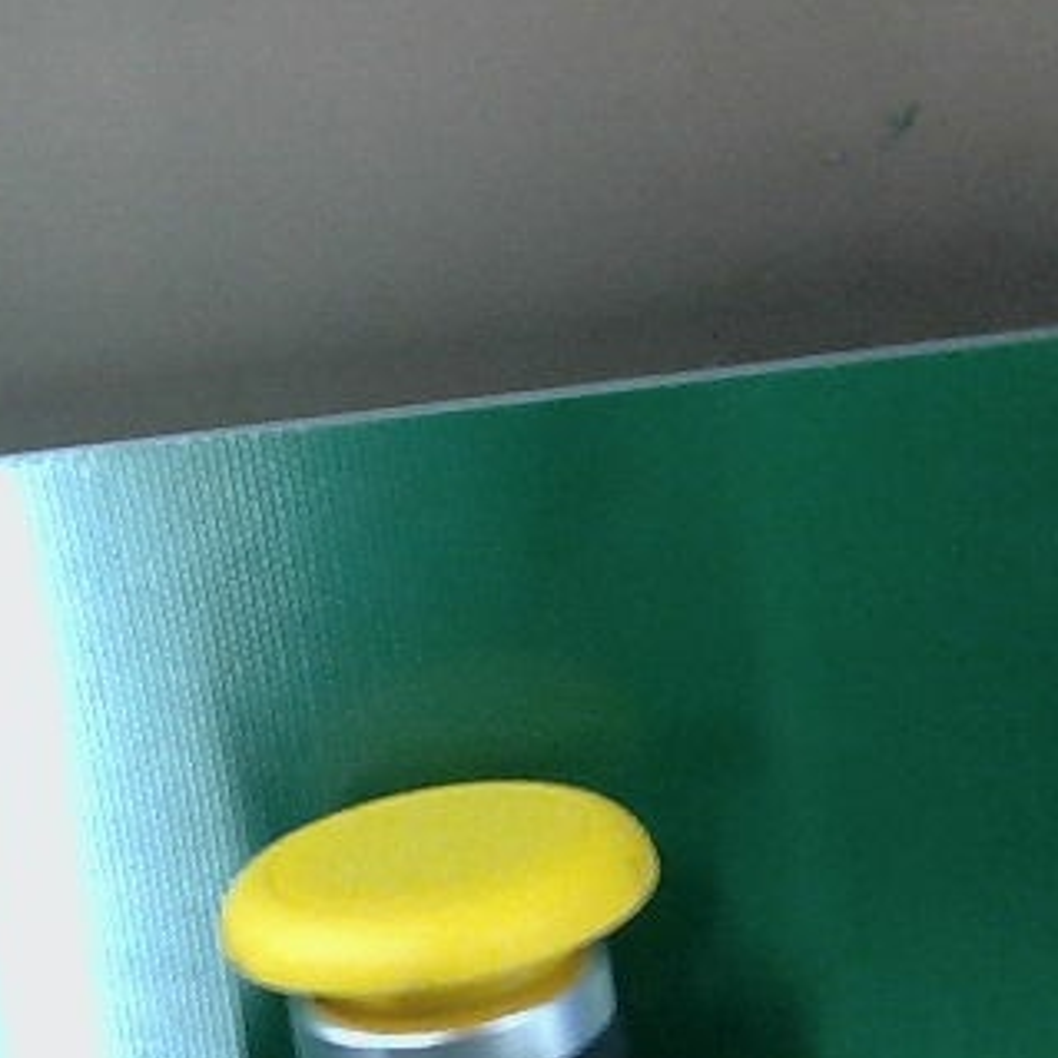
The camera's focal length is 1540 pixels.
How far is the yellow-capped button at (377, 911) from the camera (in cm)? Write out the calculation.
Actual size ≈ 4.1 cm
Opposite edges: (222, 934), (655, 872)
Size in the image = √((655 − 222)² + (934 − 872)²) = 437 px
Distance = focal length × actual size / size in the image = 1540 × 4.1 / 437 = 14.4 cm
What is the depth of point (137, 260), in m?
0.220
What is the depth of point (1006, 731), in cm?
15.1
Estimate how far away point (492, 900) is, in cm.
13.5
